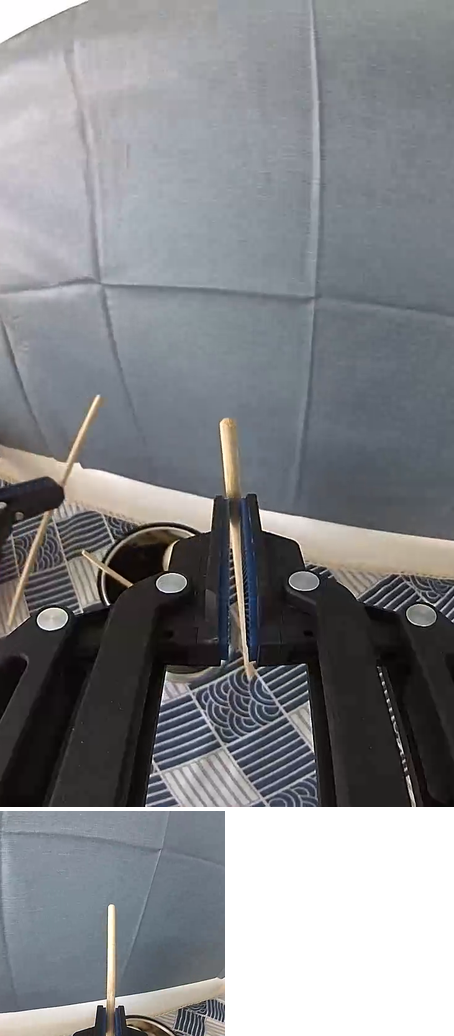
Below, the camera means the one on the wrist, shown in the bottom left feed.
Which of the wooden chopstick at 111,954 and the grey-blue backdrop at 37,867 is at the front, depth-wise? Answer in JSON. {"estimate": "wooden chopstick"}
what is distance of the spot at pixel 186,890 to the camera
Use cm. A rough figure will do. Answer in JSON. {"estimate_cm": 35}
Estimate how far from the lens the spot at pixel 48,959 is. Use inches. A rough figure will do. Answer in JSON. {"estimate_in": 13}
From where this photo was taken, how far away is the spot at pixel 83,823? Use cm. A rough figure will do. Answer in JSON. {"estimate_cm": 24}
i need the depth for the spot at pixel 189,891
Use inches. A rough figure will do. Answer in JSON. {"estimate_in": 14}
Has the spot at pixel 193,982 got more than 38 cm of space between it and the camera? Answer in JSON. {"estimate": true}
